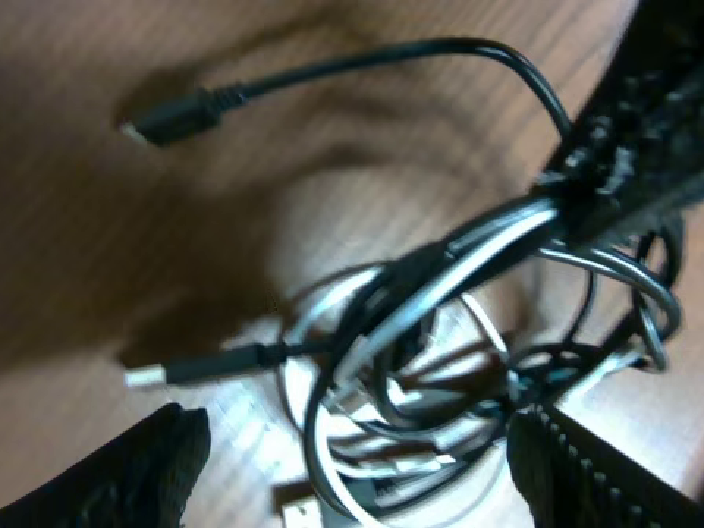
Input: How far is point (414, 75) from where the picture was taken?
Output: Depth: 16.7 cm.
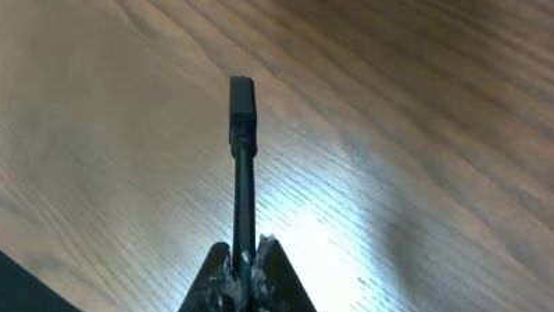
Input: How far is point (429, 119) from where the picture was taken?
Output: Depth: 23.1 cm.
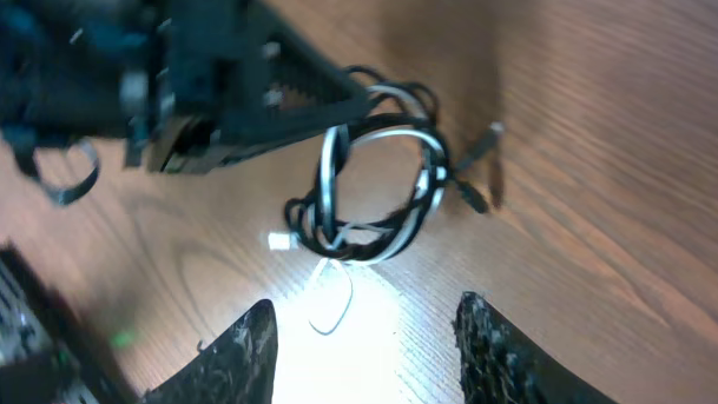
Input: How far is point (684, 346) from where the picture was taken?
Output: Depth: 25.8 cm.
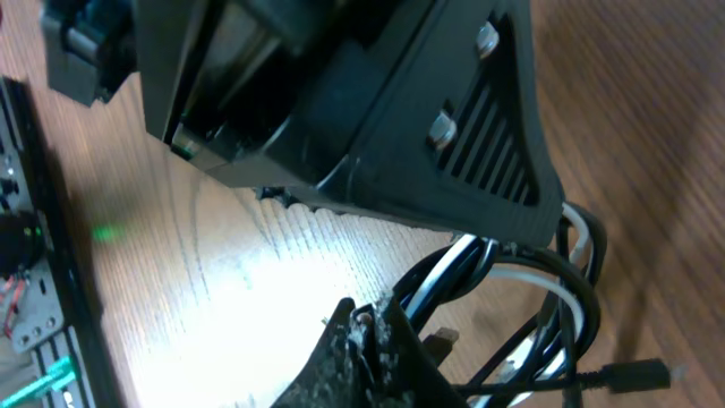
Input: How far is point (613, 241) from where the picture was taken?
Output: Depth: 23.1 cm.
